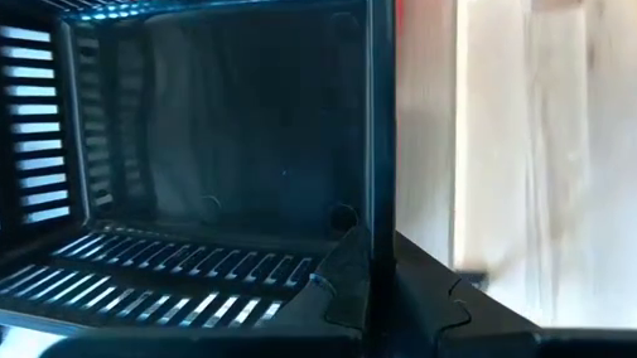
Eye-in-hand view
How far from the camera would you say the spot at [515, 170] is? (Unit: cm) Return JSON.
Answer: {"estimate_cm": 32.0}
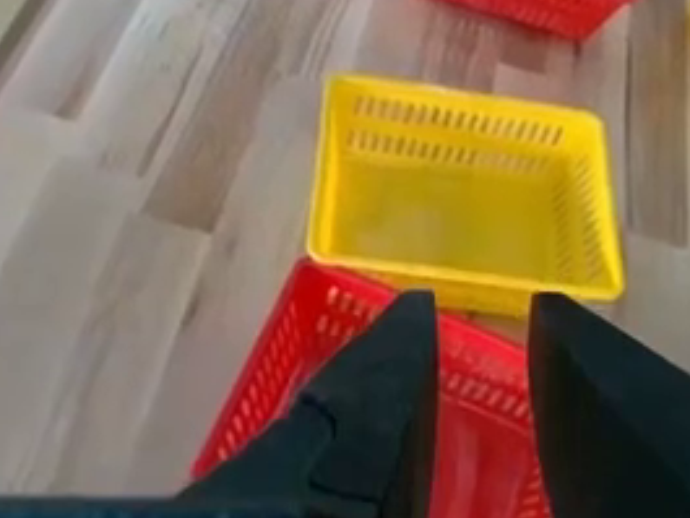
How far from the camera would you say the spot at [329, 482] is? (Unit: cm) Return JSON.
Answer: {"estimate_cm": 6.2}
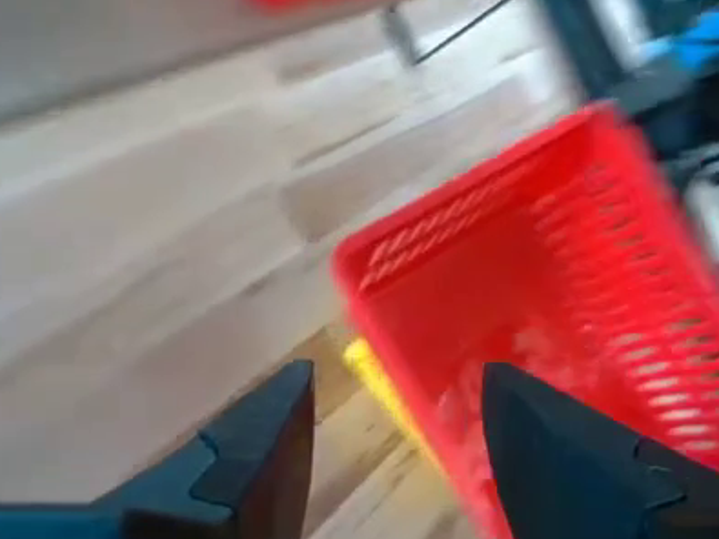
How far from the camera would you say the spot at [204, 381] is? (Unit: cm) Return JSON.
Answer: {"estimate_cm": 29.8}
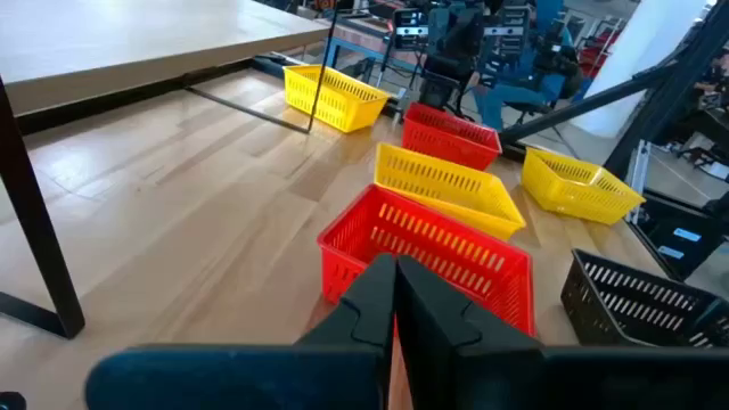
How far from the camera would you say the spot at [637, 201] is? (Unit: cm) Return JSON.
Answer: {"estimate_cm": 54.5}
